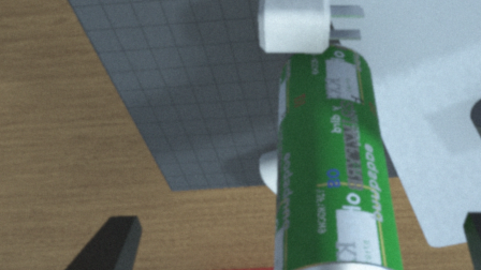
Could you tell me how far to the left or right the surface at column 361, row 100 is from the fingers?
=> 1 in right.
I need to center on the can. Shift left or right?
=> Right.
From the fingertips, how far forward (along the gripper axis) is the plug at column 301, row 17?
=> 4 in.
